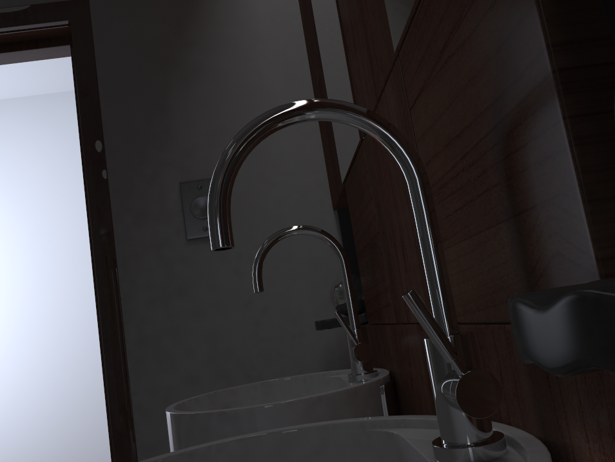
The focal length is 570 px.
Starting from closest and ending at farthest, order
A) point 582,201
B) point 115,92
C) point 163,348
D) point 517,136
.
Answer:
1. point 582,201
2. point 517,136
3. point 163,348
4. point 115,92

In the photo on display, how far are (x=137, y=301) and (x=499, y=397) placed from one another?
128 centimetres

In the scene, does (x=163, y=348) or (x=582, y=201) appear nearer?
(x=582, y=201)

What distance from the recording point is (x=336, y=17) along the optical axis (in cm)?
104

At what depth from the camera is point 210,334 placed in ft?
5.04

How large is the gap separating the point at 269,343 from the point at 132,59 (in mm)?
898

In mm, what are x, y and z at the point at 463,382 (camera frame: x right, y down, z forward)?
(112, 109, 409)

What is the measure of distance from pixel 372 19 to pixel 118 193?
1.04m

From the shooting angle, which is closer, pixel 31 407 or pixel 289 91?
pixel 289 91

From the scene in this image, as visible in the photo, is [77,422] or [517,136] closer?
[517,136]

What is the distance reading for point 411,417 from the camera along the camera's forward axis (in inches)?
23.0

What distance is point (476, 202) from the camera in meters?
0.49

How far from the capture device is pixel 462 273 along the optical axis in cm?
56

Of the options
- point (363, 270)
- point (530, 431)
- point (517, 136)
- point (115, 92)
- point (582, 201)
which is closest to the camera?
point (582, 201)

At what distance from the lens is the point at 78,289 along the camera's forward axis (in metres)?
3.10

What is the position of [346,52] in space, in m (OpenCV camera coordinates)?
(0.07, -0.31, 1.01)

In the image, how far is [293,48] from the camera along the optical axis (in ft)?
5.51

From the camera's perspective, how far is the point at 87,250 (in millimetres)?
3136

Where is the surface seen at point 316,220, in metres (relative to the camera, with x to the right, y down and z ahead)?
(0.02, -0.03, 1.60)

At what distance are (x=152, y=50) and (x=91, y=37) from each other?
176 mm

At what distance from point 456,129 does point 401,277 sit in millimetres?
355

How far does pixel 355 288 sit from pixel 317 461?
0.75m

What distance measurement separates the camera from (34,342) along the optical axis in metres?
3.05
